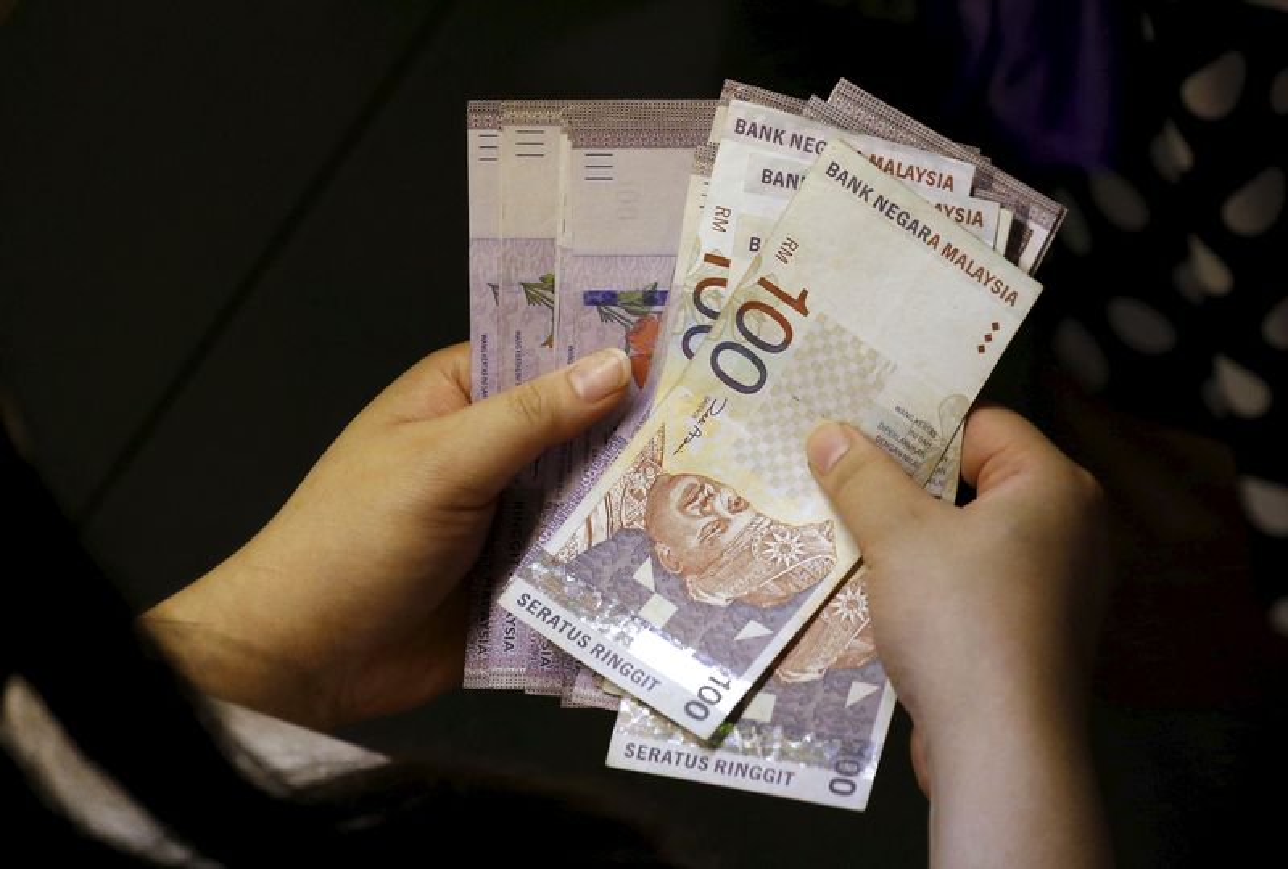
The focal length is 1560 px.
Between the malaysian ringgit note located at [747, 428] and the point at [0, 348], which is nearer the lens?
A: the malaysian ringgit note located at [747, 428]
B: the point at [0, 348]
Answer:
A: the malaysian ringgit note located at [747, 428]
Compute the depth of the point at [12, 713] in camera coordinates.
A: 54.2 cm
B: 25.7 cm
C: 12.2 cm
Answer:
B: 25.7 cm
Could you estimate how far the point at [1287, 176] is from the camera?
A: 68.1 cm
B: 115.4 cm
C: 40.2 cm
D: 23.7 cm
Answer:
C: 40.2 cm
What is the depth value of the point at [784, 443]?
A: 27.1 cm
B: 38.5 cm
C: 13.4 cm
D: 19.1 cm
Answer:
B: 38.5 cm
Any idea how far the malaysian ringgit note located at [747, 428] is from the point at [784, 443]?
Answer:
1.0 cm
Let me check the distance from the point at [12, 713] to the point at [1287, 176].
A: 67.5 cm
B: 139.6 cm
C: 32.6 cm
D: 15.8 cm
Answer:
C: 32.6 cm
